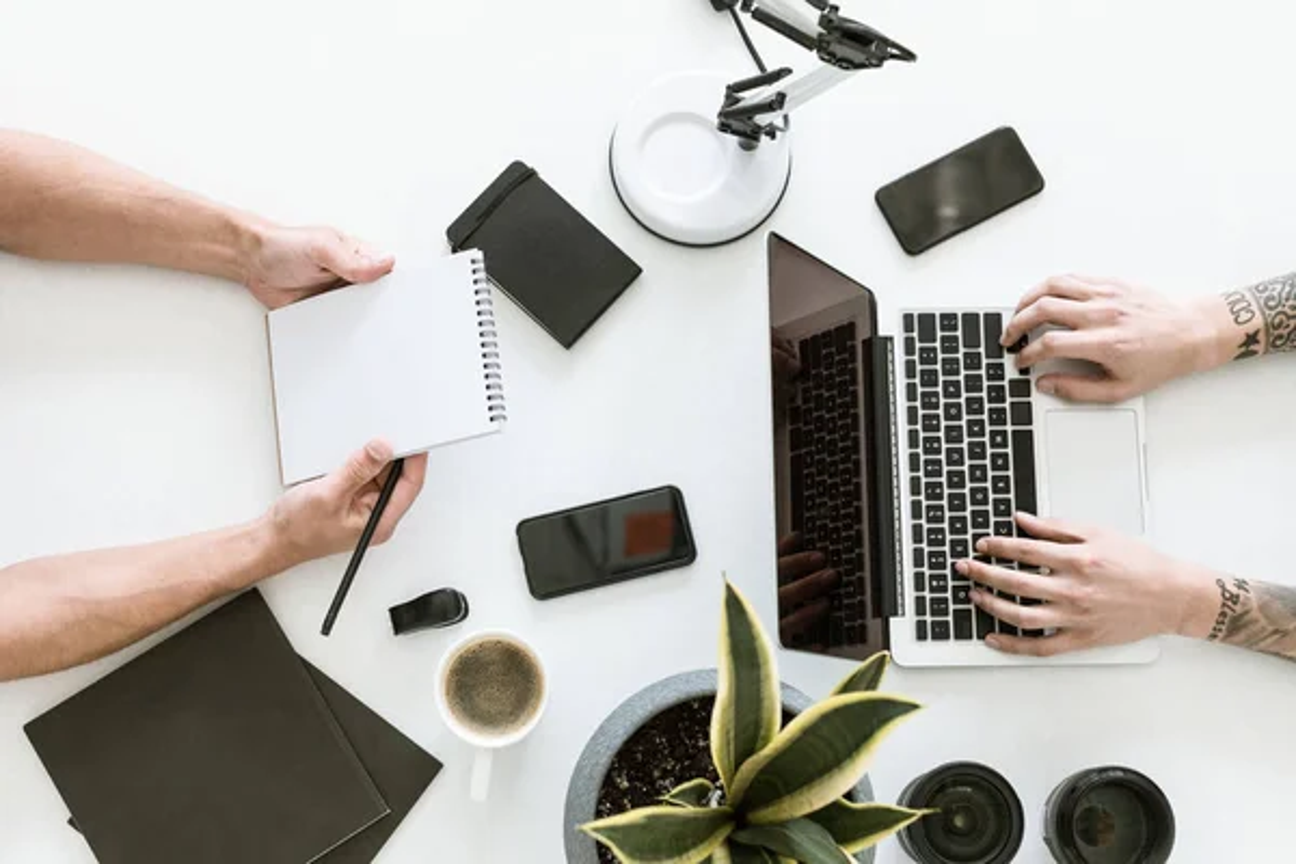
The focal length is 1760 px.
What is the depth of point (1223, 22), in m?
1.494
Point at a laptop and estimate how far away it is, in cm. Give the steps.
Pixel: (921, 467)
Endpoints: (770, 238), (1076, 662)
Apparent size = √((1076 - 770)² + (662 - 238)²) = 523 px
Physical size ≈ 42.2 cm
Depth = focal length × physical size / apparent size = 1760 × 42.2 / 523 = 142.0 cm
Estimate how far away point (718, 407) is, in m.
1.459
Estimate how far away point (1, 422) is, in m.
1.445
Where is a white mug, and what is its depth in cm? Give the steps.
Pixel: (478, 737)
Endpoints: (480, 800), (493, 631)
Apparent size = √((493 - 480)² + (800 - 631)²) = 169 px
Physical size ≈ 13.5 cm
Depth = focal length × physical size / apparent size = 1760 × 13.5 / 169 = 140.6 cm
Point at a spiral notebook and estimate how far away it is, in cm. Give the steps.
Pixel: (387, 366)
Endpoints: (277, 420), (493, 312)
Apparent size = √((493 - 277)² + (420 - 312)²) = 241 px
Physical size ≈ 18.8 cm
Depth = focal length × physical size / apparent size = 1760 × 18.8 / 241 = 137.3 cm
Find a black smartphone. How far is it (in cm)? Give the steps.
Pixel: (605, 543)
Endpoints: (523, 562), (687, 523)
Apparent size = √((687 - 523)² + (562 - 523)²) = 169 px
Physical size ≈ 13.8 cm
Depth = focal length × physical size / apparent size = 1760 × 13.8 / 169 = 143.7 cm
